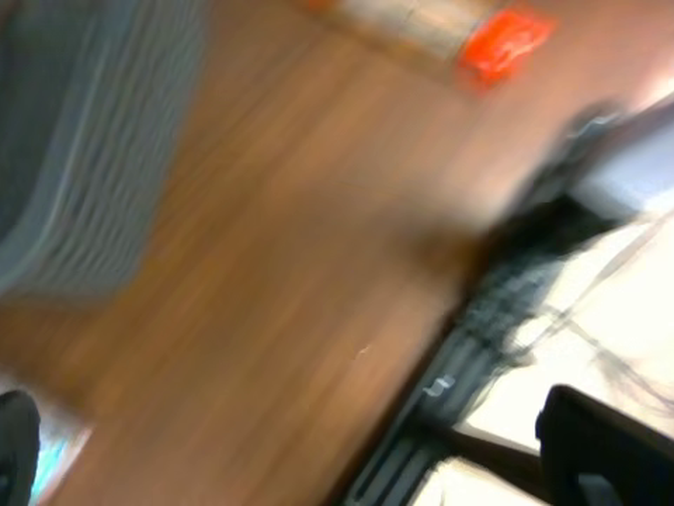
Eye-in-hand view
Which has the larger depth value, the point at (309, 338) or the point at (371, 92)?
the point at (371, 92)
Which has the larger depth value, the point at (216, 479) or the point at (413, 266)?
the point at (413, 266)
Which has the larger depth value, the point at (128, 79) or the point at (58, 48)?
the point at (58, 48)
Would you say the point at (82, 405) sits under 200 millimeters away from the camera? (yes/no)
no
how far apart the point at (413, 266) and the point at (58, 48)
479 millimeters
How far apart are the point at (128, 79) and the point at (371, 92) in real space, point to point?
337 millimeters
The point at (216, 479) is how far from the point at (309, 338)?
169 millimeters
